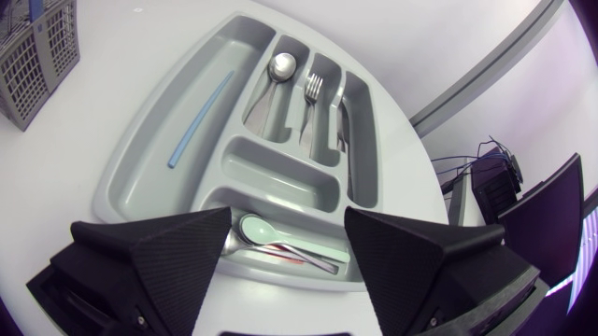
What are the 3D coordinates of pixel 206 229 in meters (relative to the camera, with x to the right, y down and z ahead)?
(-0.035, 0.030, 0.079)

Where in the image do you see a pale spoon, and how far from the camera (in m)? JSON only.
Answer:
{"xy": [256, 229], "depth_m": 0.186}

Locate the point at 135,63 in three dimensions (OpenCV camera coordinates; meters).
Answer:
(-0.219, -0.132, 0.219)

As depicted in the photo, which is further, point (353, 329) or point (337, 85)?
point (337, 85)

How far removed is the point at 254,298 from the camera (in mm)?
167

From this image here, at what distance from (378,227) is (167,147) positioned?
20.6 centimetres

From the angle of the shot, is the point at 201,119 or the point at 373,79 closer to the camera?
the point at 201,119

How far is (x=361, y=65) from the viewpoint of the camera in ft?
1.854

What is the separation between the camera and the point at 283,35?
1.043ft

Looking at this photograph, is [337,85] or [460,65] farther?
[460,65]

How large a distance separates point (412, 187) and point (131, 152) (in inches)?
18.22

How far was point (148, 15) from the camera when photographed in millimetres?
273

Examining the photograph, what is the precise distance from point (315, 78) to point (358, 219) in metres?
0.318

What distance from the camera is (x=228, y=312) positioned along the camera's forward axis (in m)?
0.149

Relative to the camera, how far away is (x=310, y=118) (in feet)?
1.032

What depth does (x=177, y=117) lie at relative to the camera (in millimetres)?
217

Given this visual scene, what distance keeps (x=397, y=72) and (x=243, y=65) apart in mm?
593

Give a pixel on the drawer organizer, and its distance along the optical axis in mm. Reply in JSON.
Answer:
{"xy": [140, 160], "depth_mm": 168}

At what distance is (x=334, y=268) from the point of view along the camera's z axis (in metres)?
0.215
